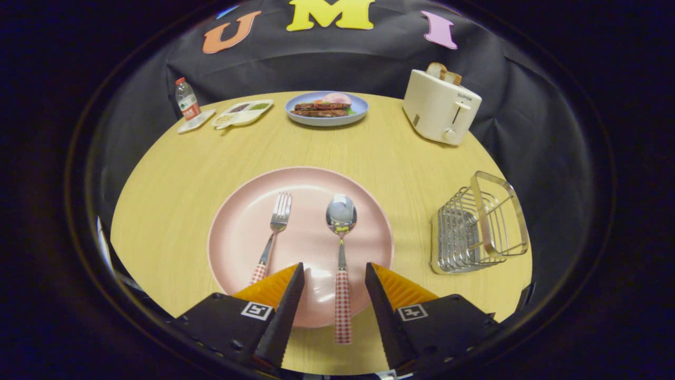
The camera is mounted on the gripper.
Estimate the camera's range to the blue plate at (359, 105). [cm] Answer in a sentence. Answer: The blue plate at (359, 105) lies at roughly 38.6 cm from the camera.
